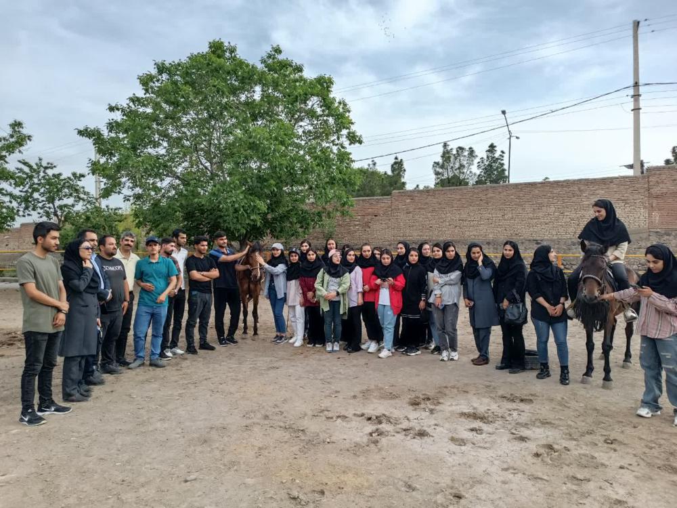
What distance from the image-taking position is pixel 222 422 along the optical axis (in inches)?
174

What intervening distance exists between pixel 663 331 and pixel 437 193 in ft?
53.3

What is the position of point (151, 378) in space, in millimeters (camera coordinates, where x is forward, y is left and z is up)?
(5895, 2365, -1584)

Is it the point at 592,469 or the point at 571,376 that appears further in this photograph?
the point at 571,376

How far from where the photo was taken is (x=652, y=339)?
4516 millimetres

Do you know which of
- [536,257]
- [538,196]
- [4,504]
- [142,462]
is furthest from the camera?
[538,196]

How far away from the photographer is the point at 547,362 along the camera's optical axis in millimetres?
5844

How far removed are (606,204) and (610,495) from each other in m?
4.01

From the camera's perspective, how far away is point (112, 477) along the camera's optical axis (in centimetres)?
338

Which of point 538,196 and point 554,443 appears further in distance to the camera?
point 538,196

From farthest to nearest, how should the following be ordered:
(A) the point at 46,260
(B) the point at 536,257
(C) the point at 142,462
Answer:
(B) the point at 536,257 > (A) the point at 46,260 > (C) the point at 142,462

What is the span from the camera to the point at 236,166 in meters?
14.0

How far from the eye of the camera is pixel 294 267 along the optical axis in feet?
26.5

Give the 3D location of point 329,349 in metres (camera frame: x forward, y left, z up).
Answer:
(7.49, 0.15, -1.53)

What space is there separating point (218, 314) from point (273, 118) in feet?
31.7

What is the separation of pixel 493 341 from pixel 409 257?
2.52 metres

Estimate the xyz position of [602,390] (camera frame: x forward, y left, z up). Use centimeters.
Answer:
(538, -305, -158)

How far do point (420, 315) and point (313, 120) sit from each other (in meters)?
11.6

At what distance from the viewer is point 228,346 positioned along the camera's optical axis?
780cm

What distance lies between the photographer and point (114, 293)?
580cm

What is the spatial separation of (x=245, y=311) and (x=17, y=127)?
13.4m

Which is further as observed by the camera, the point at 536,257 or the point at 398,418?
the point at 536,257

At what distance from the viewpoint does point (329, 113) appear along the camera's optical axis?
1683cm
